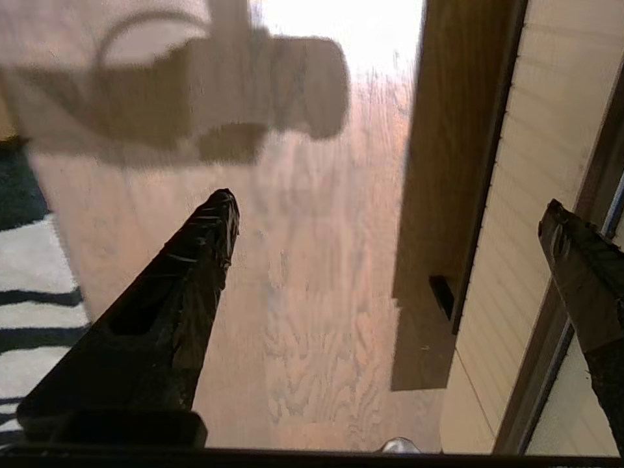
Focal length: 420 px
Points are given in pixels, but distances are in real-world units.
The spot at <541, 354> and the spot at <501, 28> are 32 cm apart.
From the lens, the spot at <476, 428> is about 39 cm away.
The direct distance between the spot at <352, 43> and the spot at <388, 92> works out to 6 cm.
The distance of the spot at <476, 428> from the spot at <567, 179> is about 27 cm.
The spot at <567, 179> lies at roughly 24 cm from the camera.
